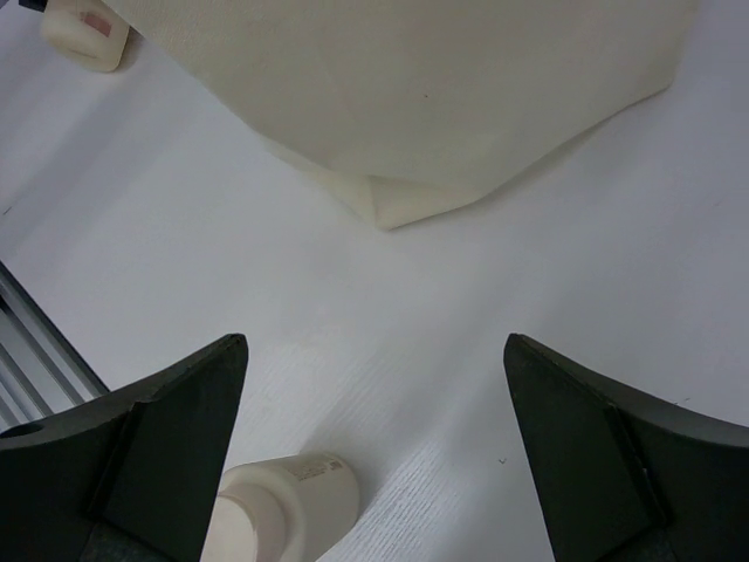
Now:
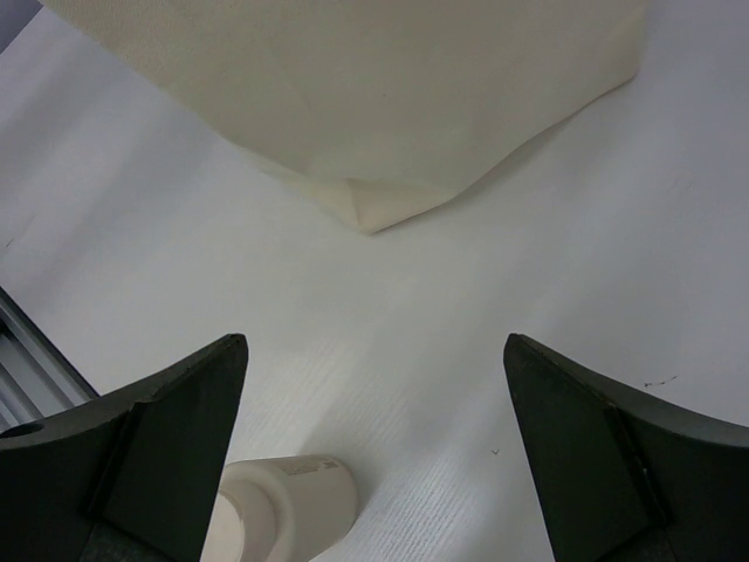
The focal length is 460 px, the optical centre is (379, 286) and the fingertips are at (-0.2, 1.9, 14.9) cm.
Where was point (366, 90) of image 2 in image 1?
[406, 91]
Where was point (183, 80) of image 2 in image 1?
[219, 67]
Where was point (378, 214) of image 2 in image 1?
[397, 211]
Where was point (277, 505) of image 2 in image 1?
[287, 511]
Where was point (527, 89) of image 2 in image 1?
[564, 97]
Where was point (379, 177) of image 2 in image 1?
[406, 177]
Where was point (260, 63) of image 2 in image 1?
[302, 56]
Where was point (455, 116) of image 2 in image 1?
[490, 121]
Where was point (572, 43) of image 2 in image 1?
[616, 53]
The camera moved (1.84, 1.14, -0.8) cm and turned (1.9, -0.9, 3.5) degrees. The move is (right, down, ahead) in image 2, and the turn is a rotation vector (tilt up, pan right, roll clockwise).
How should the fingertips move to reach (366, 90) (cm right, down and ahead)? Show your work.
Same point in image 1: (406, 91)
Lens distortion: small
Without the rotation = (406, 91) rotated by (-1.9, 0.9, -3.5) degrees = (401, 107)
Shift in x = 401 - 366 = 35 px
Pixels from centre = 401 - 379 = 22 px
Depth = (focal length * move right - pixels from centre * move ahead) / shift = (460 * 1.84 - 22 * (-0.8)) / 35 = (846.4 - (-17.6)) / 35 = 864 / 35 = 24.7 cm
Right of the camera = (x - centre x) * depth / focal length = (366 - 379) * 24.7 / 460 = -0.7 cm
Down from the camera = (y - centre y) * depth / focal length = (90 - 286) * 24.7 / 460 = -10.5 cm
Offset = (right, down, depth) - fingertips = (-0.7, -10.5, 24.7) - (-0.2, 1.9, 14.9) = (-0.5, -12.4, 9.8) cm
Would closing now pinch that exact spot? no
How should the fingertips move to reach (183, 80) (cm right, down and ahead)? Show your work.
Same point in image 1: (219, 67)
Lens distortion: small
Without the rotation = (219, 67) rotated by (-1.9, 0.9, -3.5) degrees = (217, 96)
Shift in x = 217 - 183 = 34 px
Pixels from centre = 217 - 379 = -162 px
Depth = (focal length * move right - pixels from centre * move ahead) / shift = (460 * 1.84 - (-162) * (-0.8)) / 34 = (846.4 - 129.6) / 34 = 716.8 / 34 = 21.1 cm
Right of the camera: about -9.1 cm
Down from the camera: about -9.6 cm
Offset = (right, down, depth) - fingertips = (-9.1, -9.6, 21.1) - (-0.2, 1.9, 14.9) = (-8.9, -11.5, 6.2) cm
Would closing now pinch that exact spot? no
